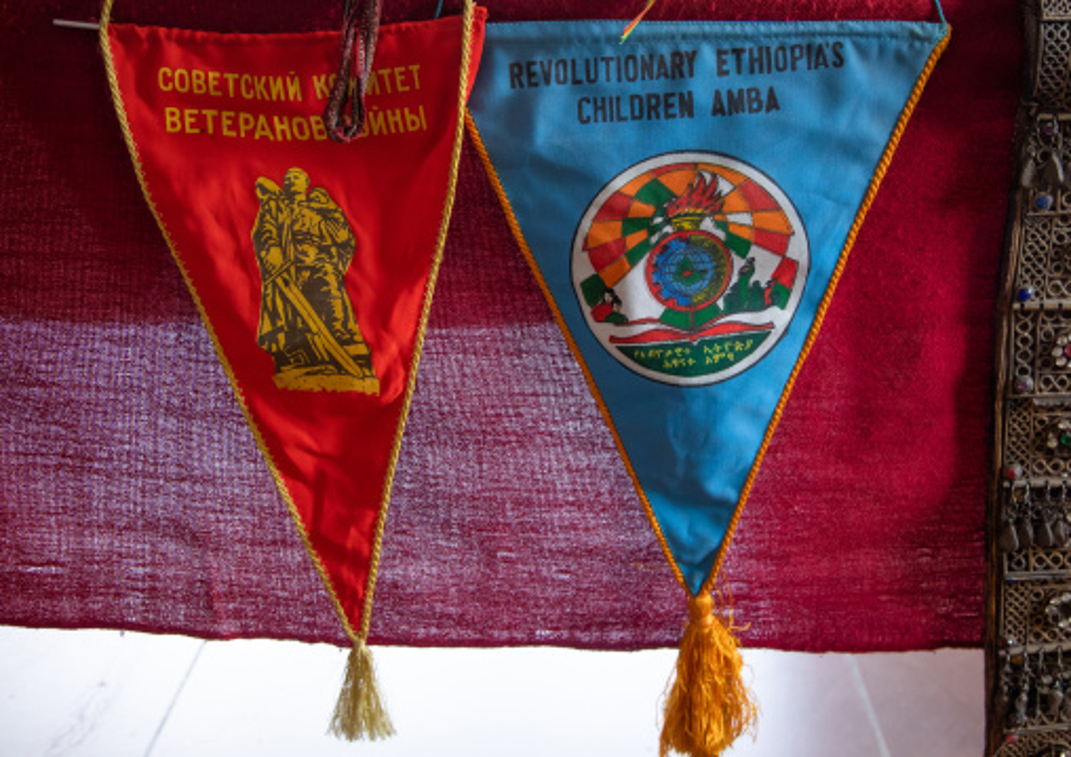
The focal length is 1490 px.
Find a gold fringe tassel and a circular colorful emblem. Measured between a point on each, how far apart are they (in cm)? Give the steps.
Gold fringe tassel: at (361, 701), depth ≈ 71.3 cm
Circular colorful emblem: at (690, 266), depth ≈ 67.3 cm
Gap in the image plane ≈ 25.6 cm
Depth gap = 71.3 - 67.3 = 4.0 cm
Distance = √(gap in the image plane² + depth gap²) = √(25.6² + 4.0²) = 25.9 cm
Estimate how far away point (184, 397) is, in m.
0.72
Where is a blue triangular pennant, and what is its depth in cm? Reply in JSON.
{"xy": [694, 224], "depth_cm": 66.8}
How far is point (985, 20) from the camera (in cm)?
64.8
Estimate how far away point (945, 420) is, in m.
0.70
